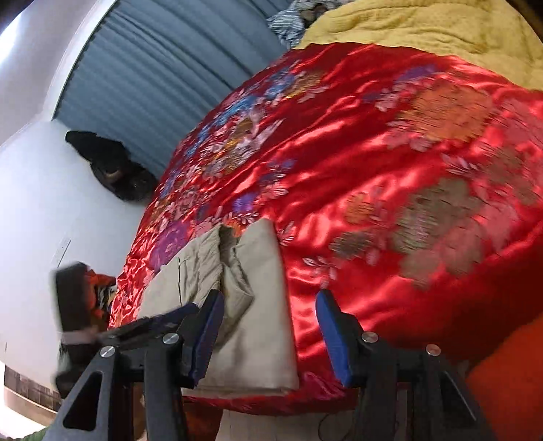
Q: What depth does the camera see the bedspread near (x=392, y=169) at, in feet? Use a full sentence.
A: The bedspread near (x=392, y=169) appears at a camera distance of 0.7ft.
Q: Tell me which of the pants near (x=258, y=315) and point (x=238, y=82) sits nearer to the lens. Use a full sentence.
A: Comparing the pants near (x=258, y=315) and point (x=238, y=82), the smaller distance from the camera belongs to the pants near (x=258, y=315).
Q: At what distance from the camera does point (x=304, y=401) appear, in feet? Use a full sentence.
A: Looking through the camera, point (x=304, y=401) is about 0.5ft away.
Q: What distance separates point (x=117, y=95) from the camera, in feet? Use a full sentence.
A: In this image, the depth of point (x=117, y=95) is roughly 6.2ft.
